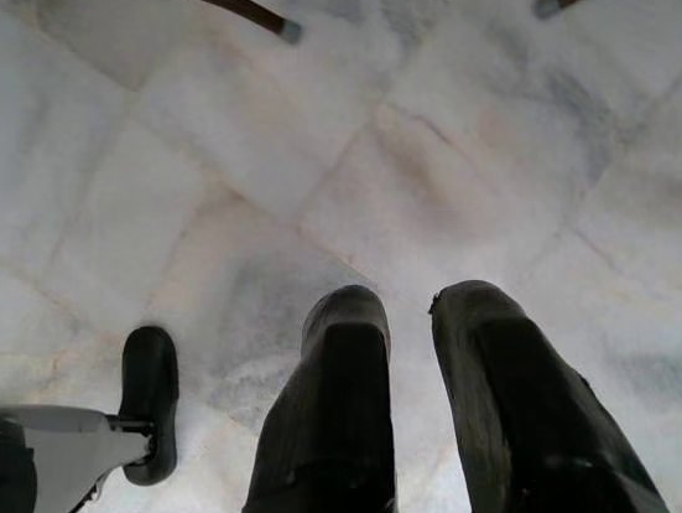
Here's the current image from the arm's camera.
Tell me the distance between the camera and the point at (578, 298). In mm, please. Roughly is fine.
651 millimeters
If I'm looking through this camera, how far away is the point at (267, 179) in mm? Roughly is fine.
669 millimeters
What's the distance to the point at (182, 441) from the camera position in mm? Roughly is fine.
666 millimeters
Estimate the camera's range to the point at (139, 270). In mm, please. Roughly is fine.
672 millimeters
I'm wondering how far the point at (124, 306) is from the point at (182, 441). In mm, please. Roughly is fine.
201 millimeters
